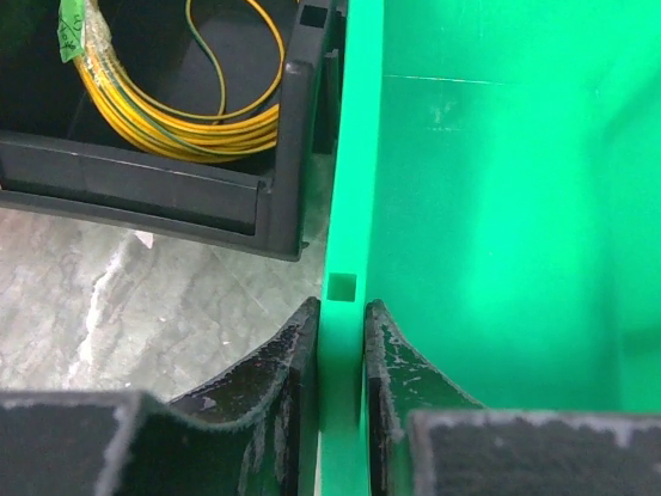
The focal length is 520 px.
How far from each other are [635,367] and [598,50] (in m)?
0.122

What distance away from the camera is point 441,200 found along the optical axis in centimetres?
20.6

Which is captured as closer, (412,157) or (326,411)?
(326,411)

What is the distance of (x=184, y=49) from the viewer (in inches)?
8.96

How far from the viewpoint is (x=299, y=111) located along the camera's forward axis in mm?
149

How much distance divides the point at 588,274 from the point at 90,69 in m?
0.201

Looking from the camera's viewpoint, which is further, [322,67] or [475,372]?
[475,372]

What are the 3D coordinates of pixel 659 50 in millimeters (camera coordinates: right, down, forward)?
(115, -69, 171)

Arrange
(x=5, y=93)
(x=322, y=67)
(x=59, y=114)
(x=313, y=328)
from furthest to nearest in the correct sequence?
(x=59, y=114), (x=5, y=93), (x=322, y=67), (x=313, y=328)

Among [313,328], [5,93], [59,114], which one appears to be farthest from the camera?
[59,114]

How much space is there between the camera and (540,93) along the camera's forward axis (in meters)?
0.215

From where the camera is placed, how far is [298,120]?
0.151 metres

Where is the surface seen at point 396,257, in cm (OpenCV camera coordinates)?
(2.6, 0.4, 19.9)

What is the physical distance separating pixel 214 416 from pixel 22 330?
0.166 m

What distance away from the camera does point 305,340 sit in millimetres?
109

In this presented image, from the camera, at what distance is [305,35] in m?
0.142

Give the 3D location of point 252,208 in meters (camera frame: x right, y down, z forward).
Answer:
(-0.025, -0.013, 0.172)

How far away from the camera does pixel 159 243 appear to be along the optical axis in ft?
0.683

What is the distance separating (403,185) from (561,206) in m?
0.065

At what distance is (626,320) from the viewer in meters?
0.182

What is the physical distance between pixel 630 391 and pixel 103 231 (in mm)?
208

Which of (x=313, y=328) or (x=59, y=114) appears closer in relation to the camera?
(x=313, y=328)

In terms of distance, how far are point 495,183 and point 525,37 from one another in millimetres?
57
